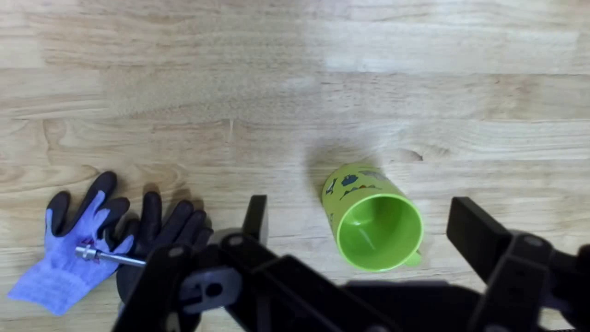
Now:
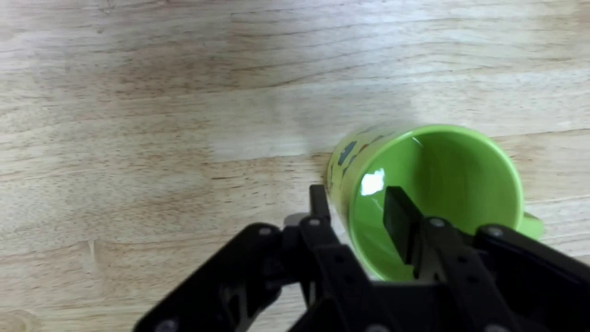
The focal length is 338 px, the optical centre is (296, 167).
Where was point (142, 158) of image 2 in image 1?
[275, 63]
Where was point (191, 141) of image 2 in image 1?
[311, 54]
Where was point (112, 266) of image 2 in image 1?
[243, 139]
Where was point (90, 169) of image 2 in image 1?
[239, 67]
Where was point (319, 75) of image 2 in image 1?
[406, 16]
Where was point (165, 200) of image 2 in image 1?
[286, 95]
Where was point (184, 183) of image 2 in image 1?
[301, 84]
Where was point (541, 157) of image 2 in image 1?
[536, 91]
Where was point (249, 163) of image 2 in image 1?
[348, 75]
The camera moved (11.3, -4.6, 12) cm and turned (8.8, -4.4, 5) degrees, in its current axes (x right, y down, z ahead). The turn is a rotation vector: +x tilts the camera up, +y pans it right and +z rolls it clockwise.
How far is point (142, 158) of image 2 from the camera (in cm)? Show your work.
In image 1: (275, 63)
Lens distortion: small
Without the rotation = (275, 63) rotated by (-8.8, 4.4, -5) degrees = (295, 119)
Disparity in x = 295 − 142 = 153 px
Pixels from centre = 295 − 296 = -1 px
Depth = (focal length × move right − pixels from centre × move ahead) ÷ disparity = (338 × 11.3 − (-1) × 12) ÷ 153 = (3819.4 − (-12)) ÷ 153 = 3831.4 ÷ 153 = 25.0 cm
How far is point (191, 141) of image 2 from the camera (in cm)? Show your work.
In image 1: (311, 54)
Lens distortion: small
Without the rotation = (311, 54) rotated by (-8.8, 4.4, -5) degrees = (329, 107)
Disparity in x = 329 − 191 = 138 px
Pixels from centre = 329 − 296 = 33 px
Depth = (focal length × move right − pixels from centre × move ahead) ÷ disparity = (338 × 11.3 − 33 × 12) ÷ 138 = (3819.4 − 396) ÷ 138 = 3423.4 ÷ 138 = 24.8 cm
